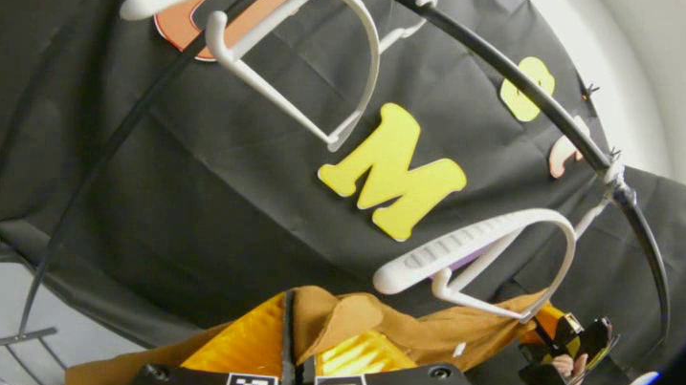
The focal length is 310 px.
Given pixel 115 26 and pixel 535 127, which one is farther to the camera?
pixel 535 127

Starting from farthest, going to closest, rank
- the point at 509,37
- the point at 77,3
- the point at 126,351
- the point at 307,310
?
the point at 126,351 → the point at 509,37 → the point at 77,3 → the point at 307,310

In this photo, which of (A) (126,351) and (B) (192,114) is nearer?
(B) (192,114)

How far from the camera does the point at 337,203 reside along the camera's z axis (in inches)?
28.21

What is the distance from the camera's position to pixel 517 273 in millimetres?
869

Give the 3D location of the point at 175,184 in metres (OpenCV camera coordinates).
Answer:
(-0.391, -0.012, 0.638)

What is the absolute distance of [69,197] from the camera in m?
0.585

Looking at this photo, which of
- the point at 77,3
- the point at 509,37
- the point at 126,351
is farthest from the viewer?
the point at 126,351

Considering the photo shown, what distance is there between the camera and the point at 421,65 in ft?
2.137

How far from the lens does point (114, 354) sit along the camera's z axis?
719 millimetres

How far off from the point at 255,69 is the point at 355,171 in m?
0.342

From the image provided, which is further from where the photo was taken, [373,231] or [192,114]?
[373,231]

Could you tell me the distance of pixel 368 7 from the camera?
1.930 ft

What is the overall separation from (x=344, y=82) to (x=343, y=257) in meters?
0.486

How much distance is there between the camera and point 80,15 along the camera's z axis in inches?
15.12

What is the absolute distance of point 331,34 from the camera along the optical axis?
593 mm

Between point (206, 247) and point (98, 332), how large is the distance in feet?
2.344

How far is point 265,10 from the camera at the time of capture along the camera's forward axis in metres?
0.520

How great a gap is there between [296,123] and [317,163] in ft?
0.371

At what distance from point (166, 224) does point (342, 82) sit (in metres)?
0.584

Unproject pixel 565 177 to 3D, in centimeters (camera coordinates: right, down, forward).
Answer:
(74.8, -2.9, 81.3)

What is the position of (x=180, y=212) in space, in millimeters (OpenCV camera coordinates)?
(-392, 65, 665)

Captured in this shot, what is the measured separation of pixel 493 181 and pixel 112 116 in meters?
0.980
